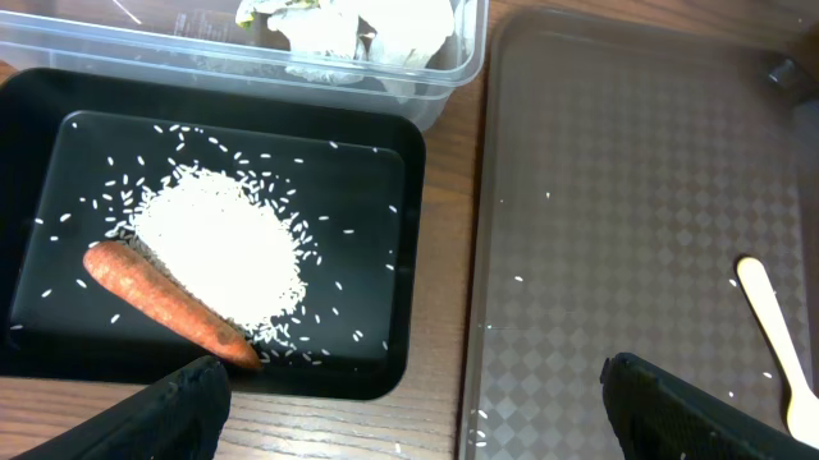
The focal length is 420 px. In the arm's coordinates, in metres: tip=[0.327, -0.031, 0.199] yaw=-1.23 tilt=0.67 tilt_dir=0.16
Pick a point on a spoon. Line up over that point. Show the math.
Spoon: at (777, 327)
Going straight down, the gripper lands at: (370, 335)
Gap right in the picture ≈ 0.320 m
Gap up in the picture ≈ 0.007 m
Picture right, in the arm's axes = (cos(yaw), sin(yaw)) = (cos(-1.23), sin(-1.23)) = (0.334, -0.942)
Picture up, in the arm's axes = (-sin(yaw), cos(yaw)) = (0.942, 0.334)
Move = gap right × picture right + gap up × picture up = 0.320 × (0.334, -0.942) + 0.007 × (0.942, 0.334) = (0.113, -0.299) m
Goal = tip + move = (0.327, -0.031) + (0.113, -0.299) = (0.440, -0.330) m
Length of the move = √(0.113² + (-0.299)²) = 0.320 m
Lined up before moving (within 0.02 m)? 0.320 ≥ 0.02, so no
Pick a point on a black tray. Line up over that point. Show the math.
Black tray: at (78, 119)
Going straight down, the gripper lands at: (370, 335)
Gap right in the picture ≈ -0.213 m
Gap up in the picture ≈ 0.150 m
Picture right, in the arm's axes = (cos(yaw), sin(yaw)) = (cos(-1.23), sin(-1.23)) = (0.334, -0.942)
Picture up, in the arm's axes = (-sin(yaw), cos(yaw)) = (0.942, 0.334)
Move = gap right × picture right + gap up × picture up = -0.213 × (0.334, -0.942) + 0.150 × (0.942, 0.334) = (0.070, 0.251) m
Goal = tip + move = (0.327, -0.031) + (0.070, 0.251) = (0.397, 0.220) m
Length of the move = √(0.070² + 0.251²) = 0.261 m
Lined up before moving (within 0.02 m)? 0.261 ≥ 0.02, so no
